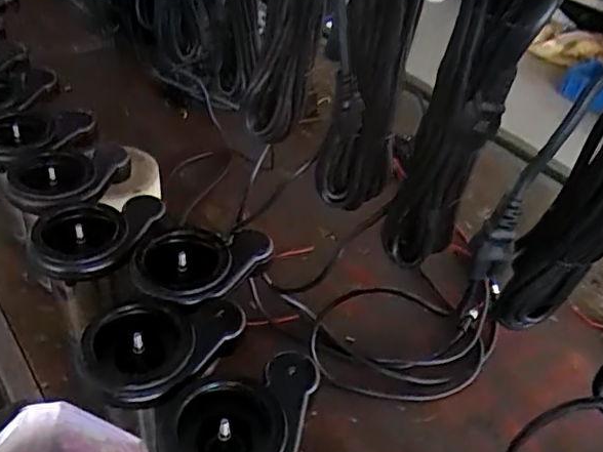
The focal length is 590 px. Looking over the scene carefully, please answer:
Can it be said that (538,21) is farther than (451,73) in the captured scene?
No

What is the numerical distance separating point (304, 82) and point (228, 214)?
0.408 m

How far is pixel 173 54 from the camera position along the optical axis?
956mm

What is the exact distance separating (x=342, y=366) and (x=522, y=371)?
25.3 centimetres

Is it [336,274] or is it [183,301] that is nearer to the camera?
[183,301]

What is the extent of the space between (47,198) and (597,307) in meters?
0.839

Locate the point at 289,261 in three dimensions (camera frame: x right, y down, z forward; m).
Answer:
(-0.020, 0.060, 0.971)

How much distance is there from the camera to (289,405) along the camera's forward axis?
0.554 meters

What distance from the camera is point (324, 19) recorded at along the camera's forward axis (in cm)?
59.8

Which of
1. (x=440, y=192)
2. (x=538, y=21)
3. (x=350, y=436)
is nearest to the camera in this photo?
(x=538, y=21)

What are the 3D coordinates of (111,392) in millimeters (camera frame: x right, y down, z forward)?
(-177, 155, 538)

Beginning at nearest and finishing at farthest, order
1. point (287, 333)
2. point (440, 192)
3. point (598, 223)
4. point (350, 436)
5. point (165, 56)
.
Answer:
point (598, 223), point (440, 192), point (350, 436), point (287, 333), point (165, 56)

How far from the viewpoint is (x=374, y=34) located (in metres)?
0.503

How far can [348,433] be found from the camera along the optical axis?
0.720 m

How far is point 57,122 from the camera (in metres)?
0.876

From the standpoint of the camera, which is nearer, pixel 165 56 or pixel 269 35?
pixel 269 35

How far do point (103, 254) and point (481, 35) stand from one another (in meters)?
0.469

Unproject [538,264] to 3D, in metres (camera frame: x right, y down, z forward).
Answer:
(0.169, 0.028, 0.422)

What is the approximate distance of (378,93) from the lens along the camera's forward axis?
528 millimetres

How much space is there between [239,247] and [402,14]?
0.354 meters

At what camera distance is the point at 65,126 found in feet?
2.880

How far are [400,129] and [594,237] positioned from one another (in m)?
0.219

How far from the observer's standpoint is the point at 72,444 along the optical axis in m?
0.392
